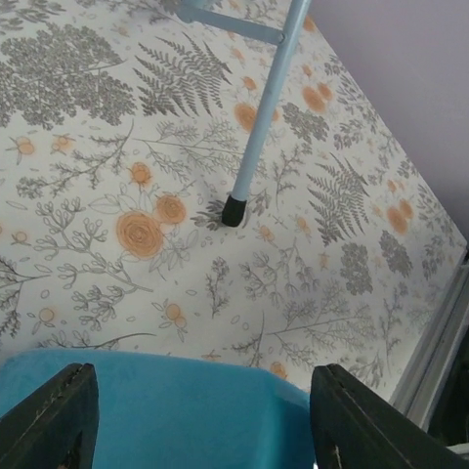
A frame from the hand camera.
Image vertical correction to aim the jaws at the sloping stand leg at (292, 24): Up
end effector lateral offset to the sloping stand leg at (292, 24): Right: 6.4 cm
the sloping stand leg at (292, 24) distance from viewpoint: 31.1 cm
